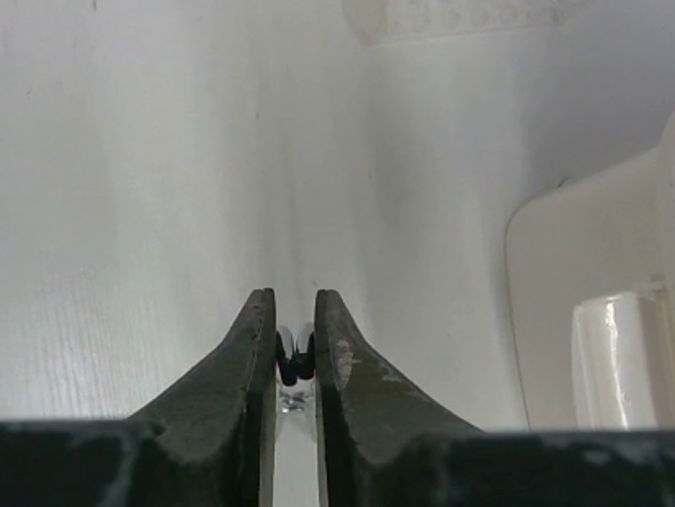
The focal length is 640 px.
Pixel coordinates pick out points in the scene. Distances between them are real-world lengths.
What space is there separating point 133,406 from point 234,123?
165 millimetres

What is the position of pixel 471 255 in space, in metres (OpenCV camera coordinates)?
(0.078, 0.001, 0.381)

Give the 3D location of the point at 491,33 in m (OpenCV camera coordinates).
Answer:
(0.095, -0.137, 0.393)

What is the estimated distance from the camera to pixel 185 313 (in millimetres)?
347

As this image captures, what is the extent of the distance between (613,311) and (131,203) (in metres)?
0.243

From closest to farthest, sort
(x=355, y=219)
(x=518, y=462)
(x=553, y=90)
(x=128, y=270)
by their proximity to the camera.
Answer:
(x=518, y=462)
(x=128, y=270)
(x=355, y=219)
(x=553, y=90)

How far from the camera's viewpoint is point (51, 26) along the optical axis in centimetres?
34.1

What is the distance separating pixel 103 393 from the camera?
33.6 cm

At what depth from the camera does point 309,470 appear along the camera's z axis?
13.97 inches

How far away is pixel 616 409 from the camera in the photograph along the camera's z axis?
245mm

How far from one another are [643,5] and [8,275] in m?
0.422

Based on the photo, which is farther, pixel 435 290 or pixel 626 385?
pixel 435 290

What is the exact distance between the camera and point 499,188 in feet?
1.272

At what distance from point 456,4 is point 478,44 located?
28 millimetres

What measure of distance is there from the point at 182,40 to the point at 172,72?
0.067ft

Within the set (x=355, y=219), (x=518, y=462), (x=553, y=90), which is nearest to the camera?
(x=518, y=462)

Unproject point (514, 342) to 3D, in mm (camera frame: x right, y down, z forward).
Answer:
(104, 52, 386)

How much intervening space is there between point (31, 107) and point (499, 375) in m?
0.305

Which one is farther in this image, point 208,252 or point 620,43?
point 620,43

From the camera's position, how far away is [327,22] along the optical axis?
1.224 ft

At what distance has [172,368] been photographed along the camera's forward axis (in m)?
0.344

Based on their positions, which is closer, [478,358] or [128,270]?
[128,270]

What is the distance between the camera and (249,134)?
1.180 ft
